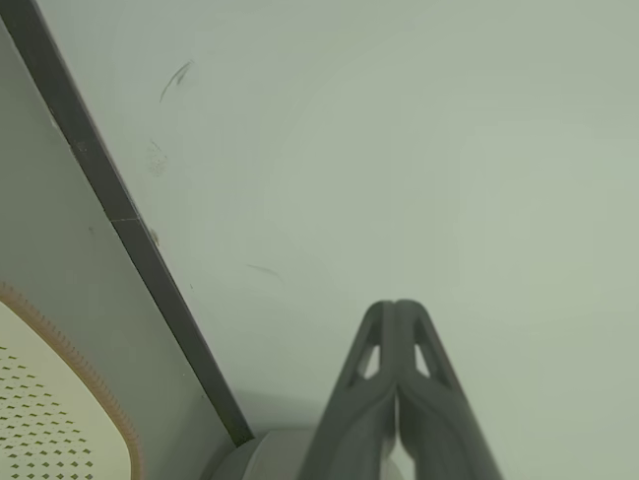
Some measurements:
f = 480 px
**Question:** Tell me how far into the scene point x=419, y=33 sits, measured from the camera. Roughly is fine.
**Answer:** 18 in

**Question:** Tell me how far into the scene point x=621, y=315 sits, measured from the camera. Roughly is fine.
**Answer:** 22 in

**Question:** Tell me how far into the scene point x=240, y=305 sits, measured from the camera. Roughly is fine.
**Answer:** 29 in

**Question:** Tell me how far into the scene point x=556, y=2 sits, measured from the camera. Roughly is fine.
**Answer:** 16 in

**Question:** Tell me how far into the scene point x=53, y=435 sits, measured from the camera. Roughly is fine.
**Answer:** 19 in

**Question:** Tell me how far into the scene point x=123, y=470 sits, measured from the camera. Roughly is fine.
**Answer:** 19 in

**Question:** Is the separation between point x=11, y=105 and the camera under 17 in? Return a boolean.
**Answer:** false

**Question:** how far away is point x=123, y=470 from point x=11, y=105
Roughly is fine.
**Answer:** 15 in

